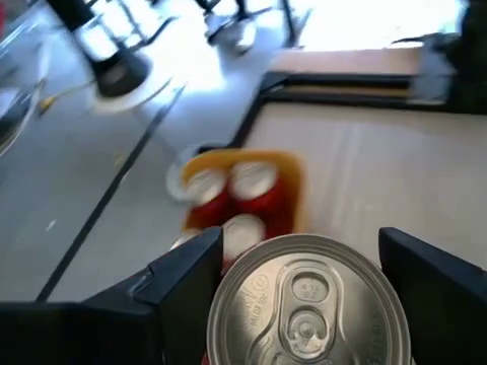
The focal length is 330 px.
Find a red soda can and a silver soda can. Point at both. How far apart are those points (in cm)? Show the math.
Red soda can: at (258, 192), depth ≈ 40.3 cm
Silver soda can: at (305, 309), depth ≈ 8.8 cm
Gap in the image plane ≈ 3.1 cm
Depth gap = 40.3 - 8.8 = 31.5 cm
Distance = √(gap in the image plane² + depth gap²) = √(3.1² + 31.5²) = 31.7 cm
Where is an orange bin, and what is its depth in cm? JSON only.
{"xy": [220, 158], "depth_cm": 46.5}
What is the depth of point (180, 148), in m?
2.09
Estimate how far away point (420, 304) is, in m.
0.08
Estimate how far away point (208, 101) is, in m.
2.30
